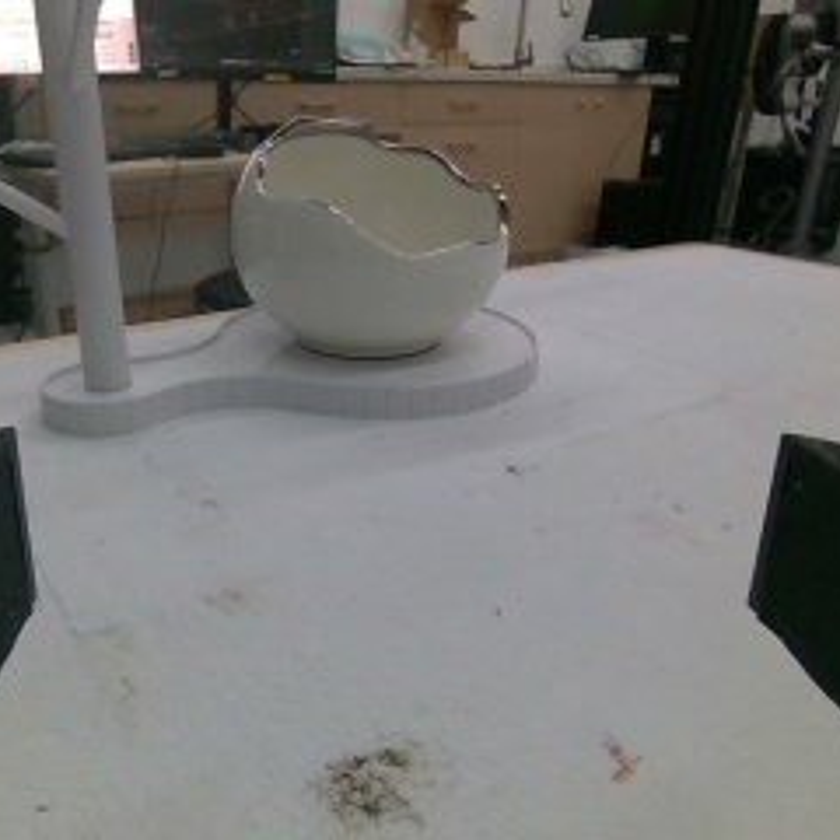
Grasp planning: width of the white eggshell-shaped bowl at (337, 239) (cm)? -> 12.5 centimetres
